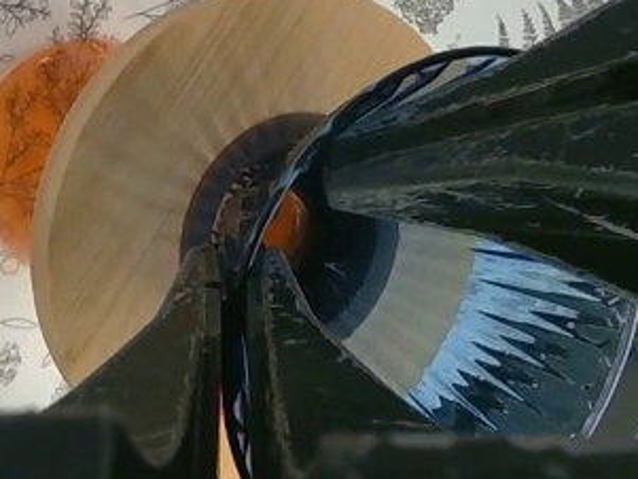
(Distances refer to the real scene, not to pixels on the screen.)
Straight-line distance, the point at (x=615, y=96) to the point at (x=272, y=391): 6.0cm.
The vector from the point at (x=562, y=333) to the point at (x=126, y=287) has a length of 9.5cm.
Along the camera's viewing axis, the point at (x=41, y=274) is 16.6cm out.
The point at (x=439, y=363) and the point at (x=530, y=157) are 9.9cm apart.
The camera sees the point at (x=562, y=333) at a depth of 18.8cm.
By my estimate, the point at (x=530, y=157) is 11.4cm from the camera.
Looking through the camera, the point at (x=615, y=96) is about 11.1cm away.
Of the two, the point at (x=126, y=287) and the point at (x=439, y=363), the one nearest the camera is the point at (x=126, y=287).
